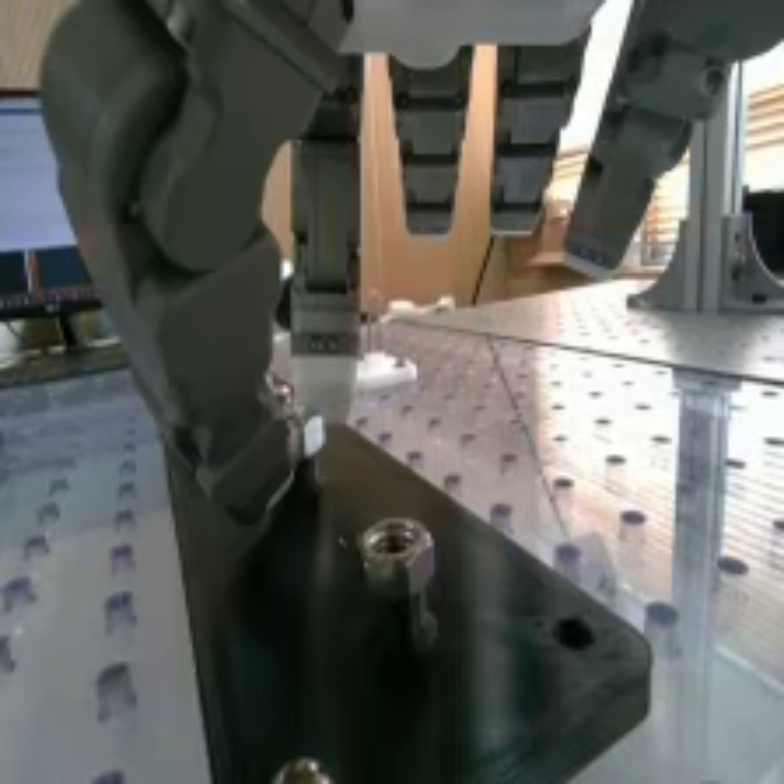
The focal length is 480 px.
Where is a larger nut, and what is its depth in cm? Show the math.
Pixel: (397, 558)
Opposite edges: (397, 519), (397, 596)
Apparent size = 596 - 519 = 77 px
True size: about 1.3 cm
Depth = focal length * true size / apparent size = 480 * 1.3 / 77 = 8.1 cm
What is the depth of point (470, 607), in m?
0.092
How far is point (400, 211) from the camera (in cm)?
298.5
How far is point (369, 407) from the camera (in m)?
0.243
